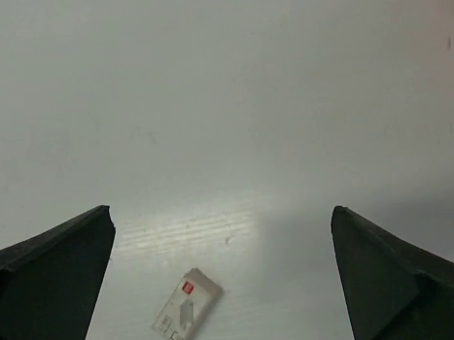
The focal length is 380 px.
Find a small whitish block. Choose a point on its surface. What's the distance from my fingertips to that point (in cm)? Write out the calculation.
Where the fingertips would meet: at (221, 217), depth ≈ 14.9 cm
Small whitish block: at (183, 314), depth ≈ 29.5 cm
Ahead = object depth − fingertip depth = 29.5 − 14.9 = 14.6 cm
Right of the fingertips ≈ -3.5 cm
Down from the fingertips ≈ 9.4 cm
Total distance = √(ahead² + right² + down²) = √(14.6² + (-3.5)² + 9.4²) = 17.7 cm
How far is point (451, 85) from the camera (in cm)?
28.8
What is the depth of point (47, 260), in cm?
9.9
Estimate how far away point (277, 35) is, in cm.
32.3
